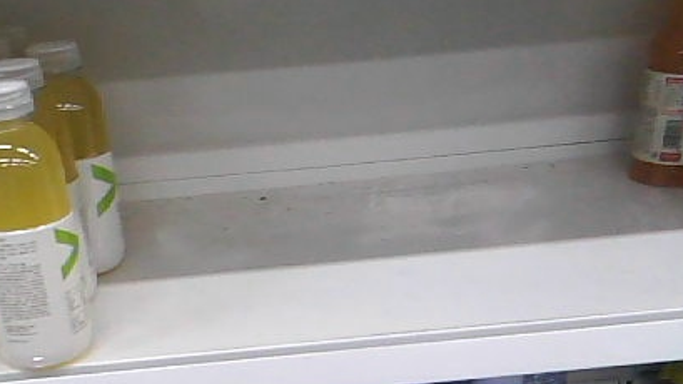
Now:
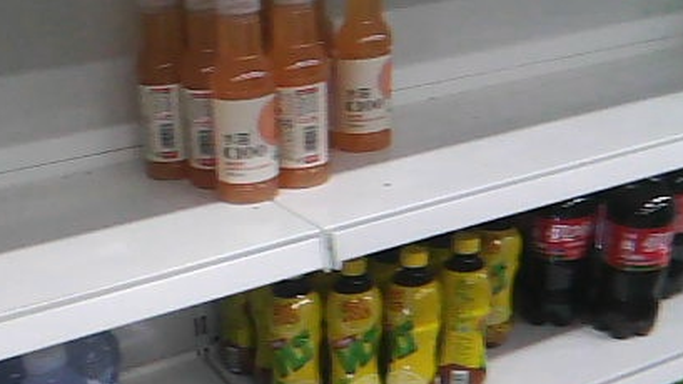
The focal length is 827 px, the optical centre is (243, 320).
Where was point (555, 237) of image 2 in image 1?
out of view
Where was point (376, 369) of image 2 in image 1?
out of view
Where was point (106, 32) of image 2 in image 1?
[611, 8]
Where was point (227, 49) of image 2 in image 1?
out of view
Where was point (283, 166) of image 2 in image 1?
out of view
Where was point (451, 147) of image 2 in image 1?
out of view
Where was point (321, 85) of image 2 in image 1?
out of view
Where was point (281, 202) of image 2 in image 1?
out of view
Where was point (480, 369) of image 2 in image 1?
out of view
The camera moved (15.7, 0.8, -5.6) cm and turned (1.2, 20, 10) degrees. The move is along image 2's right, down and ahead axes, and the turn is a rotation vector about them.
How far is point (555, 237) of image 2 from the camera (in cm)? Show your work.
Match in image 1: out of view, so can't triangulate
Depth: about 107.9 cm
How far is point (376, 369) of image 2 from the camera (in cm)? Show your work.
Match in image 1: out of view, so can't triangulate
Depth: about 97.9 cm
